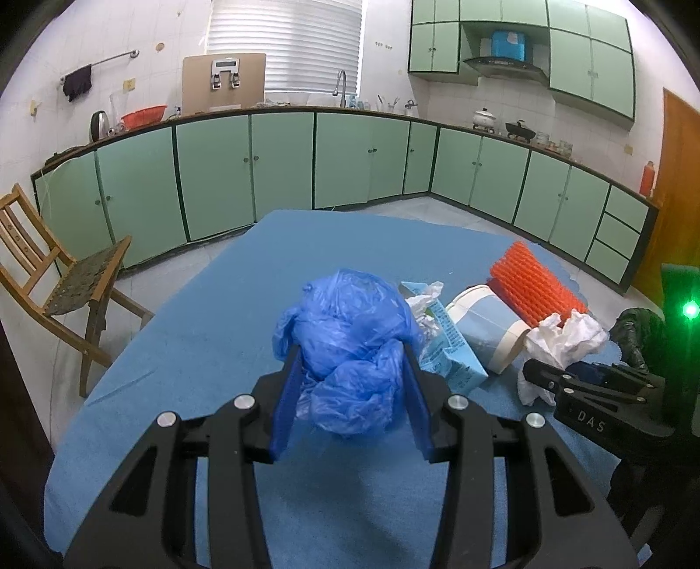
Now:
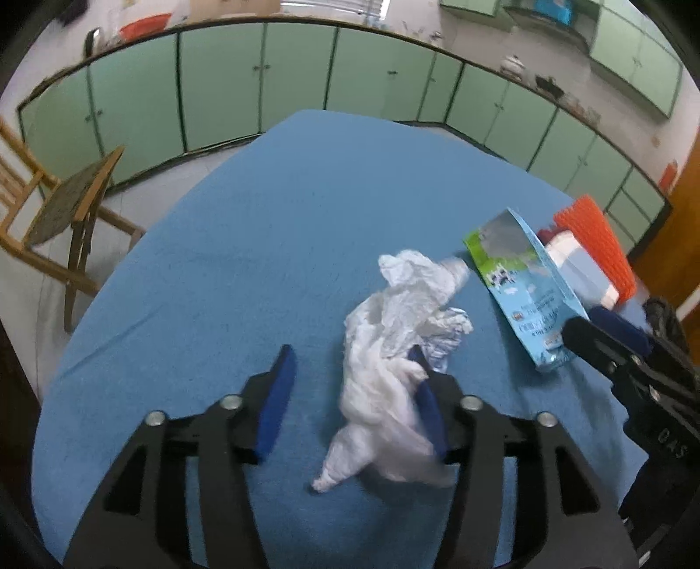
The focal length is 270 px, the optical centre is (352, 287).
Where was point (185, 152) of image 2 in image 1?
[188, 241]
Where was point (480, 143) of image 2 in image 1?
[465, 204]
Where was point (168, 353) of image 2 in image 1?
[163, 393]
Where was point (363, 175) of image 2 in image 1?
[306, 271]
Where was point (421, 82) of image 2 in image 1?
[400, 155]
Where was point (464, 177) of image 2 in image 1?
[399, 255]
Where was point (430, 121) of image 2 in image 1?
[416, 191]
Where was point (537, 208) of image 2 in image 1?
[475, 266]
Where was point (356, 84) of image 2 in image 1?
[339, 167]
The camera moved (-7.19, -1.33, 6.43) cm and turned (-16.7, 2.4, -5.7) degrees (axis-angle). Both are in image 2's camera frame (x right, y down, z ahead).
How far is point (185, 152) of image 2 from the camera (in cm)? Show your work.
In image 1: (188, 241)
Lens distortion: too large to triangulate
Depth by eye ≈ 107.1 cm
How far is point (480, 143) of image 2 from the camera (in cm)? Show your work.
In image 1: (465, 204)
Lens distortion: too large to triangulate
Depth by eye ≈ 194.6 cm
